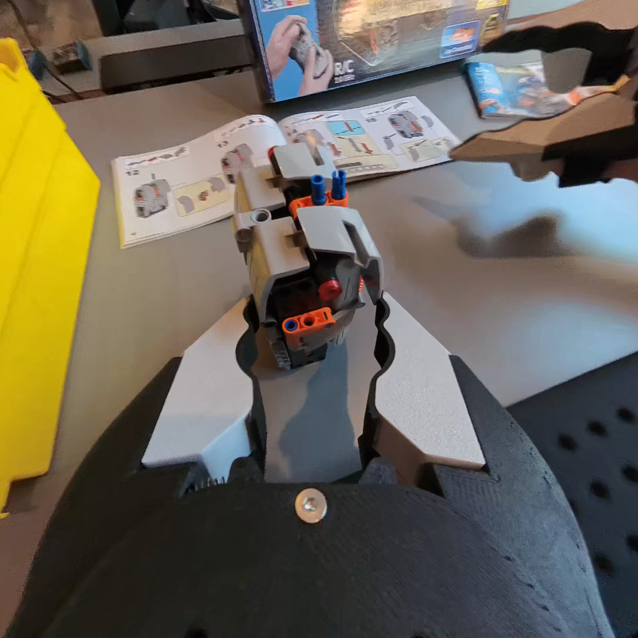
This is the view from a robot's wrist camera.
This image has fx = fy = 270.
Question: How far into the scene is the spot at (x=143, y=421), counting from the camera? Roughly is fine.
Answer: 3in

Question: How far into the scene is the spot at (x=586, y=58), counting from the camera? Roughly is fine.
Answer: 8in

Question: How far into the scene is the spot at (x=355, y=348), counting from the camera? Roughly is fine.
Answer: 8in

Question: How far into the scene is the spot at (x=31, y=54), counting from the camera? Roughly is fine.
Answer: 14in

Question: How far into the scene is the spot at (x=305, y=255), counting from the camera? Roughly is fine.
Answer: 4in

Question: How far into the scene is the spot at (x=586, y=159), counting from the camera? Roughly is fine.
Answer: 7in

